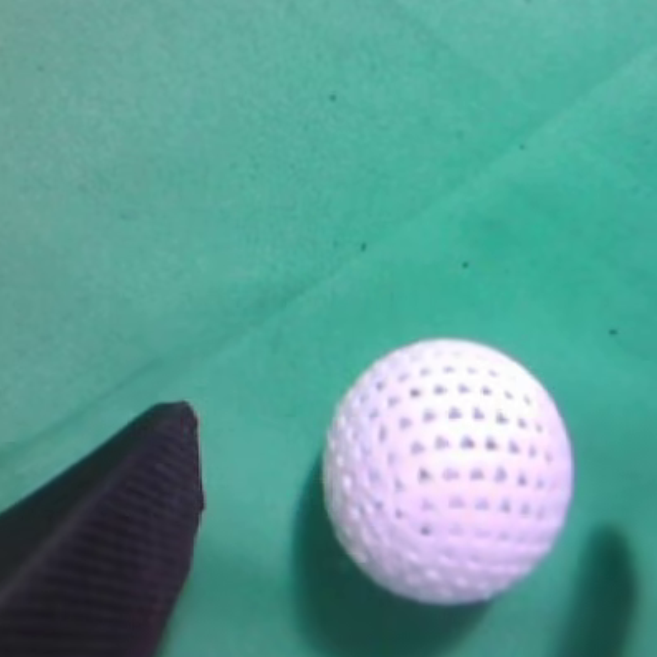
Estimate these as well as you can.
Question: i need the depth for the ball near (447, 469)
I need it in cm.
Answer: About 11.4 cm

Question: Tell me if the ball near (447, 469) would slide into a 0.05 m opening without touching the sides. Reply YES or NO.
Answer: YES

